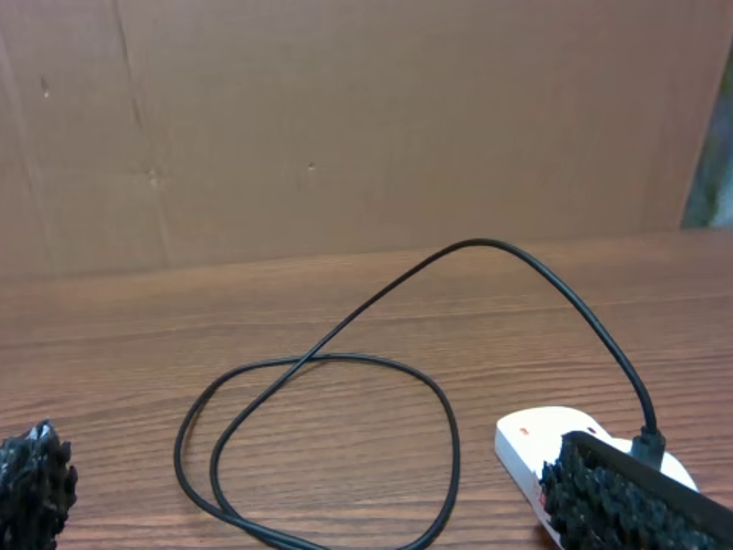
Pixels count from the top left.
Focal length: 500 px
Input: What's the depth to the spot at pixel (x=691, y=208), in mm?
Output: 672 mm
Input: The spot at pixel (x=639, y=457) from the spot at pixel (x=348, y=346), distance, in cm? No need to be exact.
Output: 25 cm
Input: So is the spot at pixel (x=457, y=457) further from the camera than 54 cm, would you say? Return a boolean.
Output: false
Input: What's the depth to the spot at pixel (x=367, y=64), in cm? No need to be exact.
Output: 55 cm
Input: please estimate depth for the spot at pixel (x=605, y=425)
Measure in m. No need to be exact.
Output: 0.36 m
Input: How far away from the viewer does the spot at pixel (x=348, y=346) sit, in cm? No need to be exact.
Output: 45 cm
